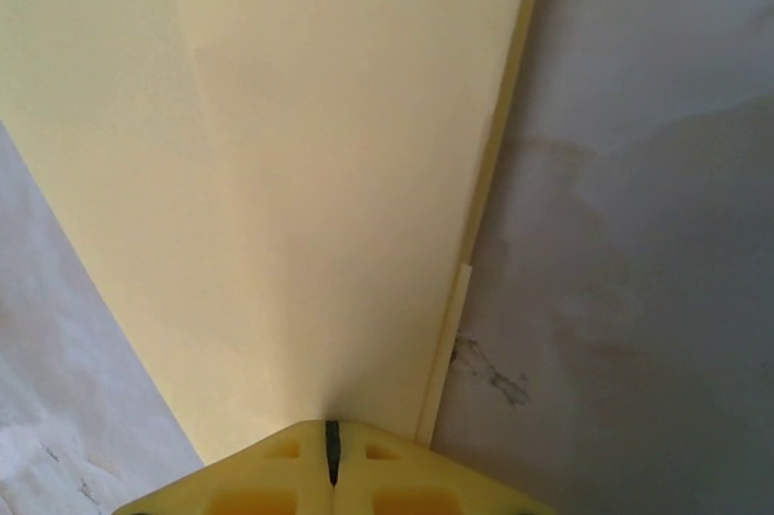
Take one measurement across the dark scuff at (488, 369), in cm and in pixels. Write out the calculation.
Real size ≈ 1.1 cm
Endpoints: (454, 350), (528, 392)
Size in the image = √((528 − 454)² + (392 − 350)²) = 85 px
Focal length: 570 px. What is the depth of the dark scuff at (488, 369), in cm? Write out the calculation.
Distance = focal length × real size ÷ size in the image = 570 × 1.1 ÷ 85 = 7.4 cm
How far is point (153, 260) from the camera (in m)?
0.104
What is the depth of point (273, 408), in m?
0.098
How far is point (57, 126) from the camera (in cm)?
10.6
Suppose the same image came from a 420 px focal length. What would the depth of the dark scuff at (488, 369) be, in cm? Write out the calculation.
Distance = focal length × real size ÷ size in the image = 420 × 1.1 ÷ 85 = 5.4 cm
